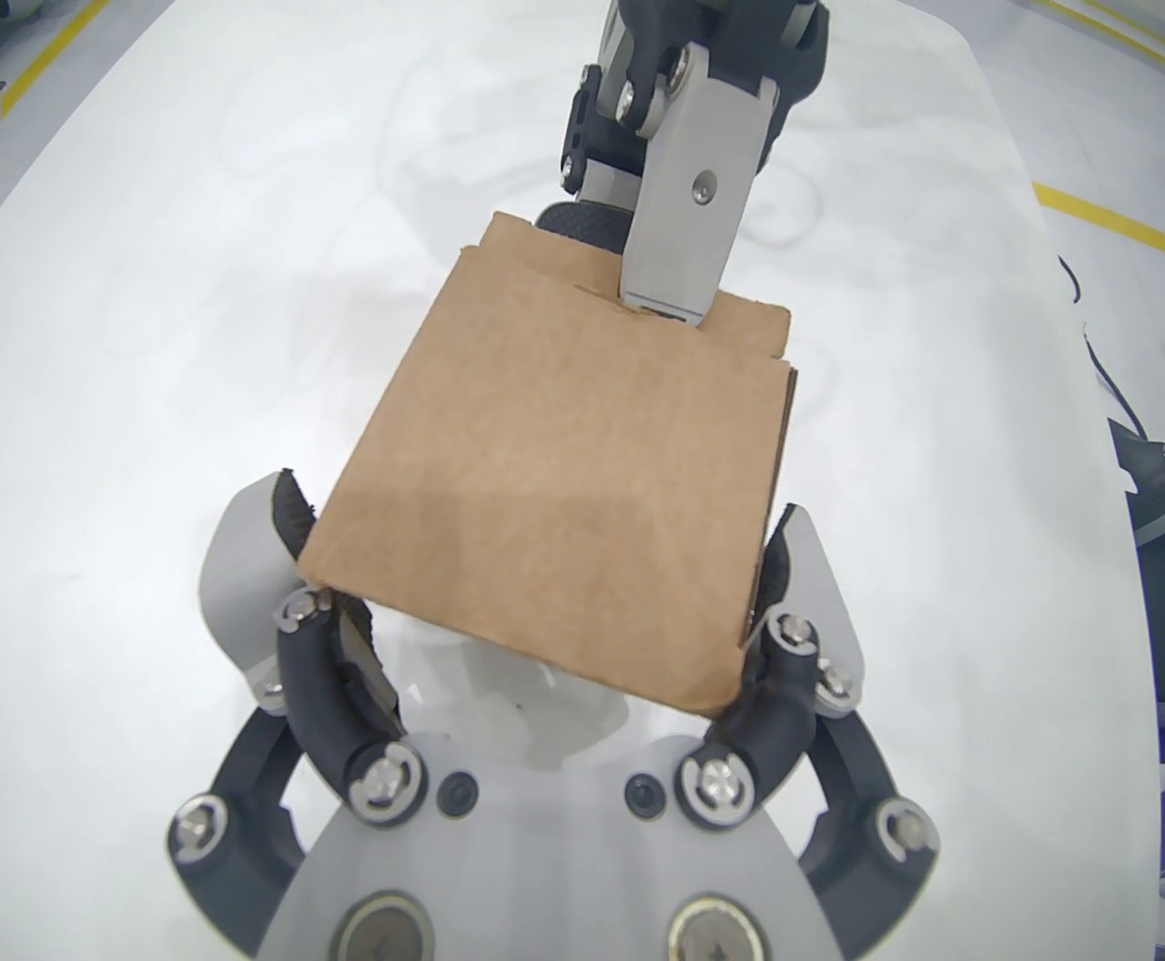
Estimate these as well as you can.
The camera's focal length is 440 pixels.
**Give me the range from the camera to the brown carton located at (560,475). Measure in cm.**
about 8.7 centimeters

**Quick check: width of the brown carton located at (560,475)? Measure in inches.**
about 3.3 inches

